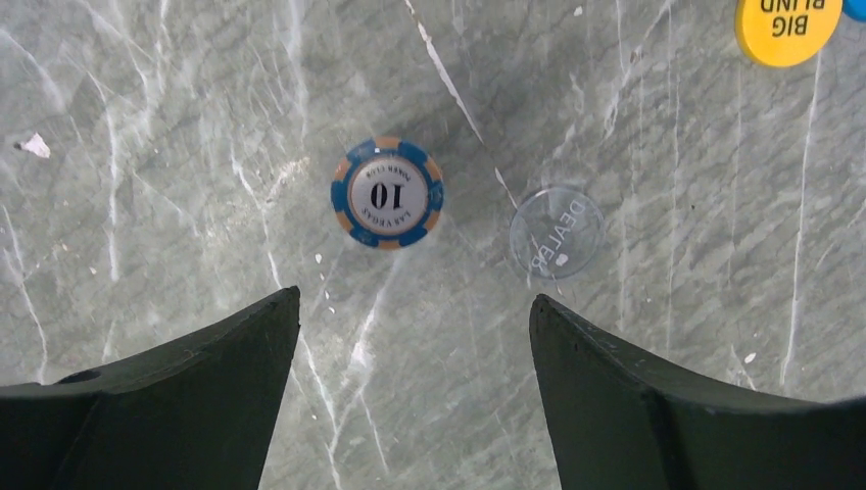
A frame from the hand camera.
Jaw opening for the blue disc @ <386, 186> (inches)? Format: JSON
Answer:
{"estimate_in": 1.5}
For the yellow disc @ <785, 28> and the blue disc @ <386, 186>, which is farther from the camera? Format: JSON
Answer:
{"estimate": "yellow disc"}
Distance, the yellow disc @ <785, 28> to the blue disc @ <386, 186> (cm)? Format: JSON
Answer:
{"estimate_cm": 21.4}
